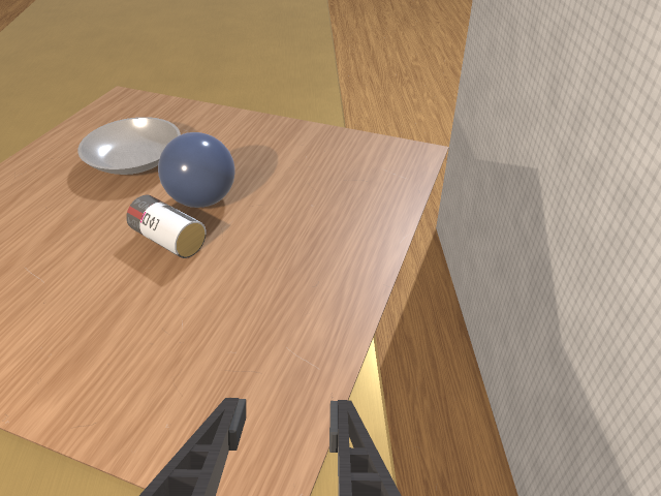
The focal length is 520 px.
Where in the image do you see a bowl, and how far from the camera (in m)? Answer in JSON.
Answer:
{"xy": [127, 145], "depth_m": 0.558}

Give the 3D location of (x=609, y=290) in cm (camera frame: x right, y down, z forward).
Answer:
(36.9, 5.7, 68.3)

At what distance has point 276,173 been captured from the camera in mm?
524

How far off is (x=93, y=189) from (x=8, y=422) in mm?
245

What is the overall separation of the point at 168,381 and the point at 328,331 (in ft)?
0.37

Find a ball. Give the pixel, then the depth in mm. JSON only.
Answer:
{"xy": [196, 169], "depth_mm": 438}

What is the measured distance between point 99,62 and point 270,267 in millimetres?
494

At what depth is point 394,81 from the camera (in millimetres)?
2437

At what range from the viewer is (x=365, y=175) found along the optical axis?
1.702 ft

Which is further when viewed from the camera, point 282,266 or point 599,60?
point 599,60

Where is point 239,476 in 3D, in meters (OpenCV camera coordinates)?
(-0.052, 0.131, 0.300)

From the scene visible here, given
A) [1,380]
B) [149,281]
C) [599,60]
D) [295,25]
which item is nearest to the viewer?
[1,380]

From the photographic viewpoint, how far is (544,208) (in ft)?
2.84

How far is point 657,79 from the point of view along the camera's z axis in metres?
0.57

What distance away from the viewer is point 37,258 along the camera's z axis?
17.19 inches

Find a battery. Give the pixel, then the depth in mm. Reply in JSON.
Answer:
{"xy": [166, 225], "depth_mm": 418}

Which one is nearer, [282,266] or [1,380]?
[1,380]

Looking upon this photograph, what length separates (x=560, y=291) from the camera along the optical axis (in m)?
0.82

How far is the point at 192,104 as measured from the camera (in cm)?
63.2

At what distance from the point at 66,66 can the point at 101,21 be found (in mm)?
175
